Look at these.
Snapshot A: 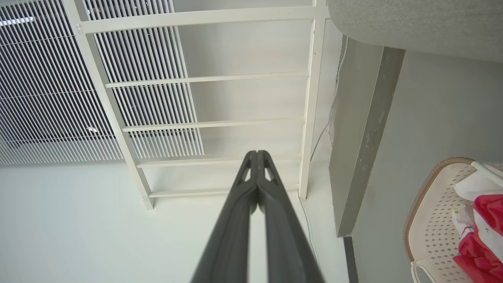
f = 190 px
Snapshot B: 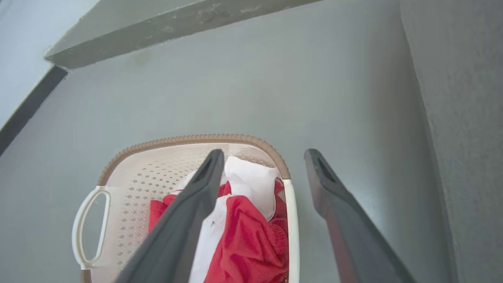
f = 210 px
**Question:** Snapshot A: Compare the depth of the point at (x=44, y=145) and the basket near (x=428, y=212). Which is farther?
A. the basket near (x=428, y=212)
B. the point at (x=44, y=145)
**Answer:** B

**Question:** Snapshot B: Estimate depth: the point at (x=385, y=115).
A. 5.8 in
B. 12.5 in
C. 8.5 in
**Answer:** B

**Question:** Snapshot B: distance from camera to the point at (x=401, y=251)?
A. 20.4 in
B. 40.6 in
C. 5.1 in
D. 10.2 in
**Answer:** D

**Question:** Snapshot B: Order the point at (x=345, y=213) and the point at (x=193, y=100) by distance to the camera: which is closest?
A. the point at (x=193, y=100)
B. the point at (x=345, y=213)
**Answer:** B

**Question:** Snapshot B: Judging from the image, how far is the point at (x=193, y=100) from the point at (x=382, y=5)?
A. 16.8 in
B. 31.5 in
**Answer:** A

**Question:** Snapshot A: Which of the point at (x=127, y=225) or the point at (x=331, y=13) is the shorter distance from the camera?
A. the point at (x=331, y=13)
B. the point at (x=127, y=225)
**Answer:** A

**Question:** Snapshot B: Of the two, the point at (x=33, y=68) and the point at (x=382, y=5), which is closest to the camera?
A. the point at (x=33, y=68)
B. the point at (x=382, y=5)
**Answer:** B

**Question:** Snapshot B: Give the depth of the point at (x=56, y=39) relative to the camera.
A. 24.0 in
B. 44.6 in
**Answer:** A

